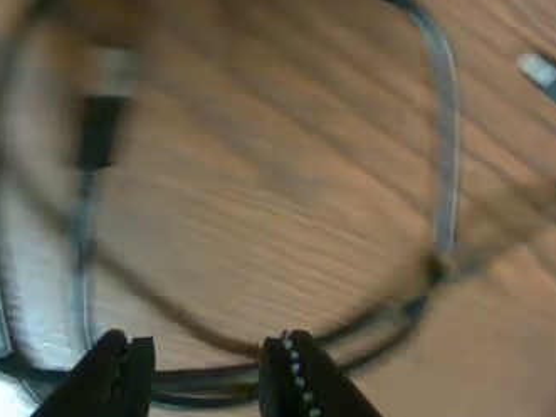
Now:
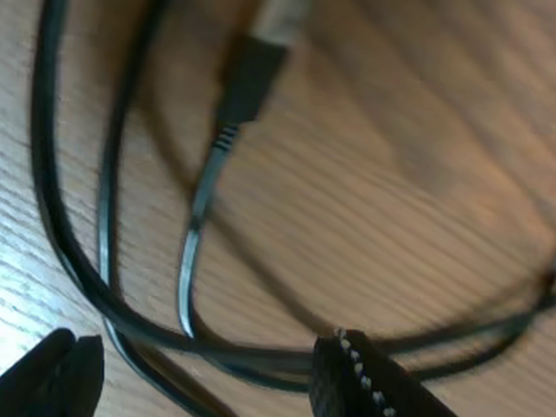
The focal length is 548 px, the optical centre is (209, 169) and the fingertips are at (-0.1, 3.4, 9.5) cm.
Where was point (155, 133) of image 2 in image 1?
[24, 190]
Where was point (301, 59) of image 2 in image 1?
[151, 106]
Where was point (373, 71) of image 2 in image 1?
[220, 104]
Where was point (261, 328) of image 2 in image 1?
[166, 354]
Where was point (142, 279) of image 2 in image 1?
[37, 329]
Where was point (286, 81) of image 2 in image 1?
[139, 127]
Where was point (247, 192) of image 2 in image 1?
[123, 231]
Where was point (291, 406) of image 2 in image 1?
out of view
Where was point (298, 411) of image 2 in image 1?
out of view
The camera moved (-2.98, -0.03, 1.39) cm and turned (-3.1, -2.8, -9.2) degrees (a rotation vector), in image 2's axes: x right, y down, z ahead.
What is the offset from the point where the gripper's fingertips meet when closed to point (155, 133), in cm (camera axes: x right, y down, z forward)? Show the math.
Match in image 1: (24, 190)
Lens distortion: small
Without the rotation = (24, 190) rotated by (3.1, 2.8, 9.2) degrees = (55, 133)
Disparity in x = 55 - 155 = -100 px
Pixels from centre = 55 - 209 = -154 px
Depth = (focal length * move right - pixels from centre * move ahead) / disparity = (548 * (-2.98) - (-154) * 1.39) / (-100) = (-1633.04 - (-214.06)) / (-100) = -1418.98 / (-100) = 14.2 cm
Right of the camera = (x - centre x) * depth / focal length = (155 - 209) * 14.2 / 548 = -1.4 cm
Down from the camera = (y - centre y) * depth / focal length = (133 - 169) * 14.2 / 548 = -0.9 cm
From the fingertips = (right, down, depth) - fingertips = (-1.4, -0.9, 14.2) - (-0.1, 3.4, 9.5) = (-1.3, -4.3, 4.7) cm
Between the fingers? no
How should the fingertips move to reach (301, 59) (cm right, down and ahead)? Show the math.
Match in image 1: (151, 106)
Lens distortion: small
Without the rotation = (151, 106) rotated by (3.1, 2.8, 9.2) degrees = (191, 70)
Disparity in x = 191 - 301 = -110 px
Pixels from centre = 191 - 209 = -18 px
Depth = (focal length * move right - pixels from centre * move ahead) / disparity = (548 * (-2.98) - (-18) * 1.39) / (-110) = (-1633.04 - (-25.02)) / (-110) = -1608.02 / (-110) = 14.6 cm
Right of the camera = (x - centre x) * depth / focal length = (301 - 209) * 14.6 / 548 = 2.5 cm
Down from the camera = (y - centre y) * depth / focal length = (59 - 169) * 14.6 / 548 = -2.9 cm
From the fingertips = (right, down, depth) - fingertips = (2.5, -2.9, 14.6) - (-0.1, 3.4, 9.5) = (2.6, -6.3, 5.1) cm
Between the fingers? no
